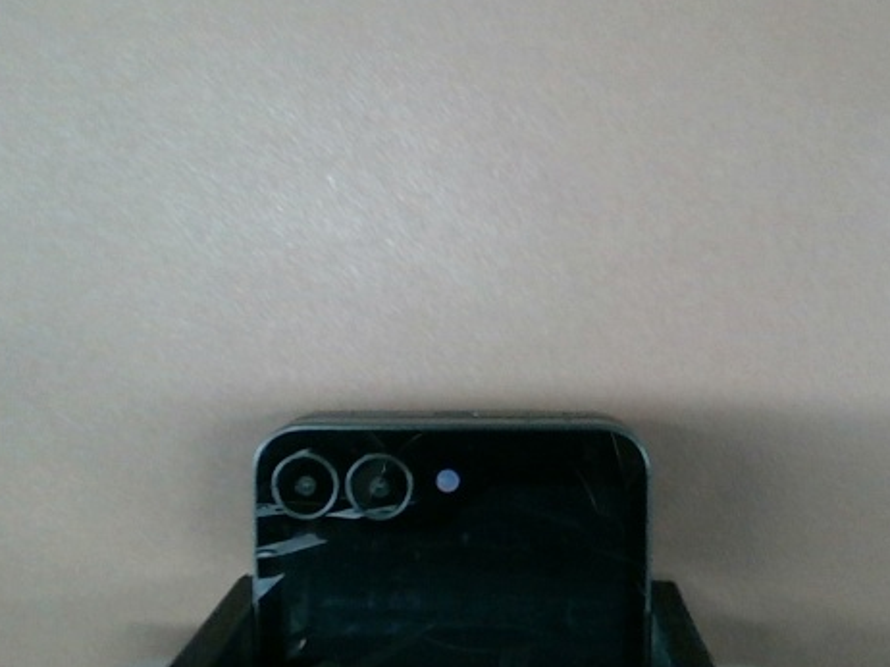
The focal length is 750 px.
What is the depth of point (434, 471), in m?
0.131
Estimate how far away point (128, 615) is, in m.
0.153
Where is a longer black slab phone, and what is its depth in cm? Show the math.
Location: (457, 556)
Opposite edges: (286, 596), (648, 596)
Apparent span = 648 - 286 = 362 px
Real span: about 6.4 cm
Distance from the camera = focal length * real span / apparent span = 750 * 6.4 / 362 = 13.3 cm
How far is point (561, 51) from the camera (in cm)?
15.5
